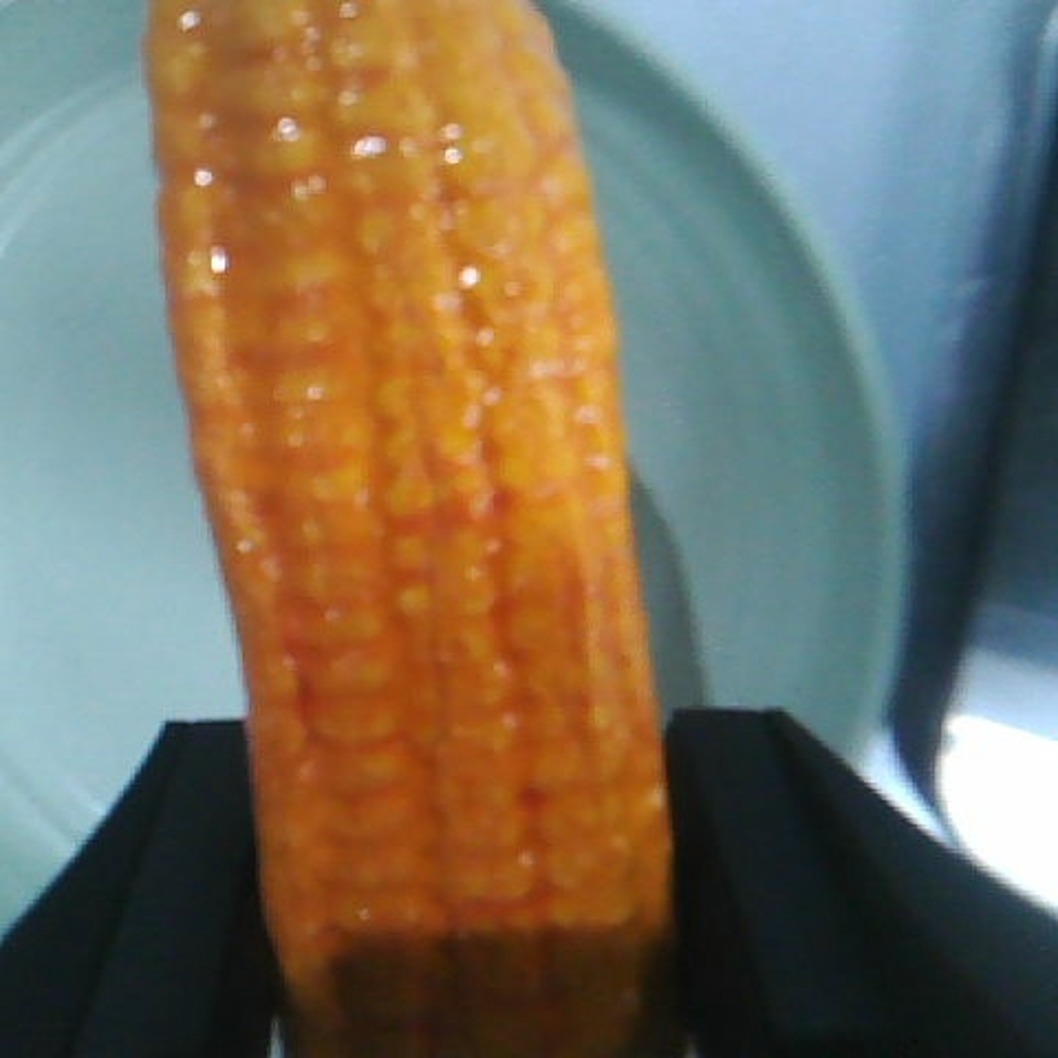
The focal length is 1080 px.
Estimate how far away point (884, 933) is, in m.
0.078
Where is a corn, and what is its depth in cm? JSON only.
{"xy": [393, 318], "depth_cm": 8.3}
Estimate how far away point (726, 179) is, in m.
0.173
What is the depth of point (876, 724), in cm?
16.1
